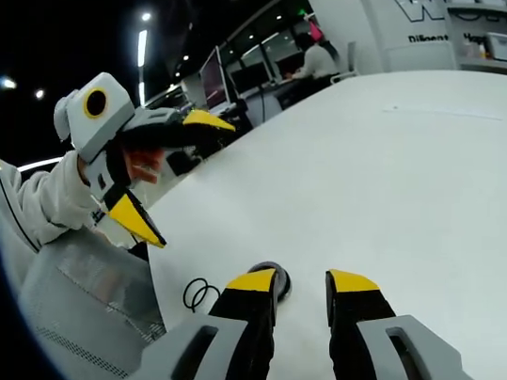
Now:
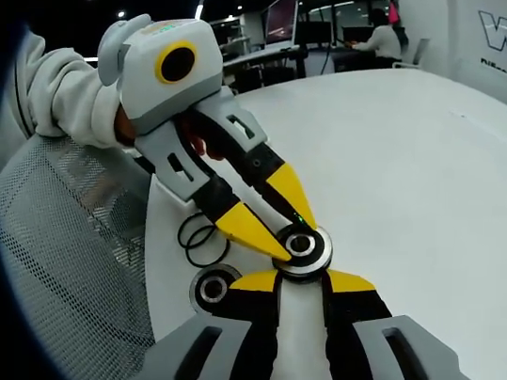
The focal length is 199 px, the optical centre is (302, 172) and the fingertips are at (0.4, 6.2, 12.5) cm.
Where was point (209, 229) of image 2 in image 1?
[205, 289]
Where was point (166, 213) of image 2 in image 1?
[166, 279]
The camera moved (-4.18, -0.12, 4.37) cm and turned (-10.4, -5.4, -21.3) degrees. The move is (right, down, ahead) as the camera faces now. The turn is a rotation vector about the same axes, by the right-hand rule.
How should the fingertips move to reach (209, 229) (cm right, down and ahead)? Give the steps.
In image 1: (205, 289)
Lens distortion: too large to triangulate
Depth ≈ 16.3 cm
Right of the camera ≈ -8.5 cm
Down from the camera ≈ 5.2 cm
From the fingertips = (right, down, depth) − fingertips = (-8.5, 5.2, 16.3) − (0.4, 6.2, 12.5) = (-8.9, -1.0, 3.8) cm
Would the fingertips close on that exact spot? no
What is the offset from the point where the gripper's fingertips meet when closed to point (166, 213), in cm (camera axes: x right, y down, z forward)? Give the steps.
In image 1: (166, 279)
Lens distortion: too large to triangulate
Depth ≈ 18.2 cm
Right of the camera ≈ -15.3 cm
Down from the camera ≈ 4.5 cm
From the fingertips = (right, down, depth) − fingertips = (-15.3, 4.5, 18.2) − (0.4, 6.2, 12.5) = (-15.7, -1.7, 5.7) cm
Would the fingertips close on that exact spot? no
